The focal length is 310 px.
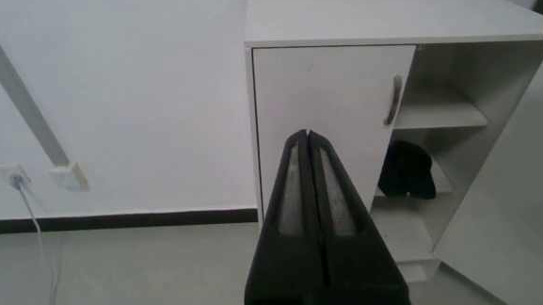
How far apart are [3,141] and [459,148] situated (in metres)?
1.37

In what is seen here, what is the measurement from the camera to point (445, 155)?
0.90 metres

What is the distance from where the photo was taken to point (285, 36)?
1.605 feet

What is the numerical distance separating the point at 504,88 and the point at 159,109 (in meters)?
0.89

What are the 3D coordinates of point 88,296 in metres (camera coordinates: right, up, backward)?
(-0.627, -0.497, -1.060)

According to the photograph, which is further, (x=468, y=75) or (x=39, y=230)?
(x=39, y=230)

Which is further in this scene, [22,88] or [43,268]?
[43,268]

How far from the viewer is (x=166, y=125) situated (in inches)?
37.67

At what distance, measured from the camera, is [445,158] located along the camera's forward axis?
89.8cm

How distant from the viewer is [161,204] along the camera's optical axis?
3.892 feet

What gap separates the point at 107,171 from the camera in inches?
42.04

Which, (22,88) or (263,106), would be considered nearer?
(263,106)

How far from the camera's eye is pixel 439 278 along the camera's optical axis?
3.548 feet

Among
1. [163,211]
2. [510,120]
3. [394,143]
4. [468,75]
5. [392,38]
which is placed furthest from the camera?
[163,211]

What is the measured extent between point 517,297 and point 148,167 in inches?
46.38

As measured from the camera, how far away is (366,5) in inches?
24.68

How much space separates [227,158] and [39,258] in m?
0.82

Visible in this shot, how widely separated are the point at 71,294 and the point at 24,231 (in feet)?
1.26

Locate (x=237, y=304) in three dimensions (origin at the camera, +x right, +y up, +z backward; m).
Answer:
(-0.114, -0.514, -1.031)

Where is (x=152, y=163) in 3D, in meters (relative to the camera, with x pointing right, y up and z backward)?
(-0.402, -0.037, -1.053)

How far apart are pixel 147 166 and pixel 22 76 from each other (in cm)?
41.3

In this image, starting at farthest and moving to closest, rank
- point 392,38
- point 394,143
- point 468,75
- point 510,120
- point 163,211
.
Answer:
point 163,211 > point 394,143 > point 468,75 > point 510,120 > point 392,38

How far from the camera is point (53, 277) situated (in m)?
1.11
